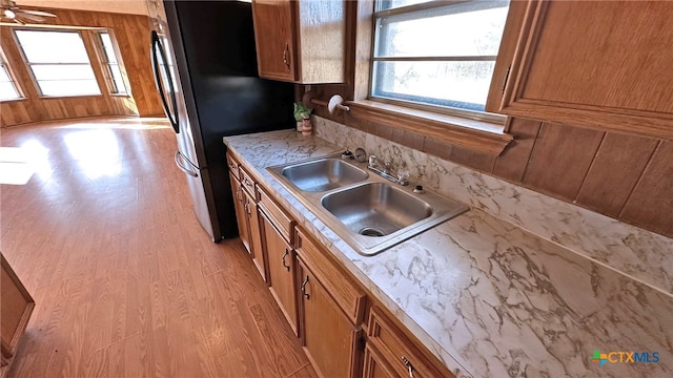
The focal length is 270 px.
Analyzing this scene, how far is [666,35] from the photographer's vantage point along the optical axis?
39 centimetres

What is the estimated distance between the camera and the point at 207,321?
1561mm

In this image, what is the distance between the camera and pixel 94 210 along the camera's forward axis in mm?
2682

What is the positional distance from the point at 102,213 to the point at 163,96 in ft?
4.99

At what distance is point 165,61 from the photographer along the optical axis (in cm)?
173

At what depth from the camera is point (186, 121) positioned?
1778mm

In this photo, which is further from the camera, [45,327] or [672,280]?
[45,327]

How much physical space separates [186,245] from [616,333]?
244cm

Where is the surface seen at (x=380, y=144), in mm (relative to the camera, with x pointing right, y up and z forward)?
(227, 233, 1396)

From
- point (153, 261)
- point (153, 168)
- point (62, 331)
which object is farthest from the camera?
point (153, 168)

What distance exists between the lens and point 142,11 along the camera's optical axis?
539cm

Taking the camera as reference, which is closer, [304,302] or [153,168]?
[304,302]

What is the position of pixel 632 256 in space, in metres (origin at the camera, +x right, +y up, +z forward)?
(0.77, -0.18, 0.69)

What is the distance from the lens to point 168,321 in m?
1.56

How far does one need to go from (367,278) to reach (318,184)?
2.98 ft

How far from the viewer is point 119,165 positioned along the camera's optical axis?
3812 mm

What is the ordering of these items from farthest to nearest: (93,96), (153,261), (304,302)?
(93,96), (153,261), (304,302)

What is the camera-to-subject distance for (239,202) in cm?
188

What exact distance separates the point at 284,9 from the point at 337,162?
80cm

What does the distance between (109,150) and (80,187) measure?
59.9 inches

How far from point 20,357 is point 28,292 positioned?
477 millimetres

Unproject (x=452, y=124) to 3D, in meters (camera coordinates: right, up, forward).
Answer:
(0.44, 0.25, 1.02)

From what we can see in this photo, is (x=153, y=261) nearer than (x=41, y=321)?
No
